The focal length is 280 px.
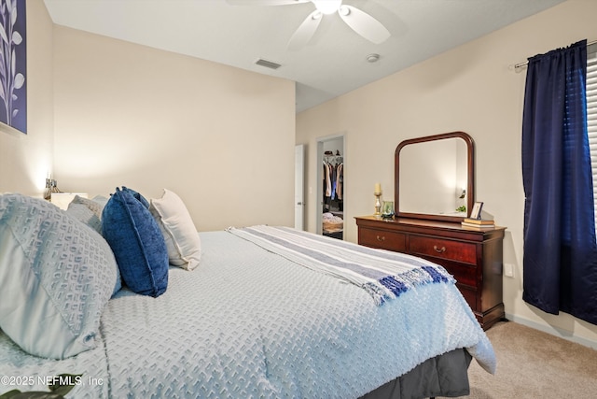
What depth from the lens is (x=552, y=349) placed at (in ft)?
7.03

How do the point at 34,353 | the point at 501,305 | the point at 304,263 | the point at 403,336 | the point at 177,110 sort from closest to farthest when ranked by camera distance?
the point at 34,353, the point at 403,336, the point at 304,263, the point at 501,305, the point at 177,110

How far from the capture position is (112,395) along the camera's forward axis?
0.67 m

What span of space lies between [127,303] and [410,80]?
143 inches

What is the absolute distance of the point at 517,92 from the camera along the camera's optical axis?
2566 millimetres

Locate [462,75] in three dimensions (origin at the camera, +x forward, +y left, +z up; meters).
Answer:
(2.97, -1.72, 1.30)

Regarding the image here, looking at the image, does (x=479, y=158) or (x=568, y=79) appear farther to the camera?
(x=479, y=158)

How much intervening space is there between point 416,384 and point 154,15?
10.8ft

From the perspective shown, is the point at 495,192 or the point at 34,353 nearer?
the point at 34,353

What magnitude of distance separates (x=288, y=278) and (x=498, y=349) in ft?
6.24

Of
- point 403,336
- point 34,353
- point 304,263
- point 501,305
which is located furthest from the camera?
point 501,305

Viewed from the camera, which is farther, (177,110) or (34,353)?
(177,110)

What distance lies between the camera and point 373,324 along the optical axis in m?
1.12

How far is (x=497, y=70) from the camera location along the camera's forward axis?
2.69 meters

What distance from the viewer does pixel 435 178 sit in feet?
10.6

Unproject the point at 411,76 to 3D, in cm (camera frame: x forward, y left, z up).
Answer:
(345, -138, 150)

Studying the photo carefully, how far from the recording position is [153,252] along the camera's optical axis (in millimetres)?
1174

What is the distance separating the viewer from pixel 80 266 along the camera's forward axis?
0.81 metres

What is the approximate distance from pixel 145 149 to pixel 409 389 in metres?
3.11

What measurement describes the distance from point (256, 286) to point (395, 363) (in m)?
0.65

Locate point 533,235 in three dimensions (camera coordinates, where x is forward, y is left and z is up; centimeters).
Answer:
(238, -198, -31)

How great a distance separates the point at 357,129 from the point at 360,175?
0.68 meters

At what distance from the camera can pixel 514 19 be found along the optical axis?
2.51 metres
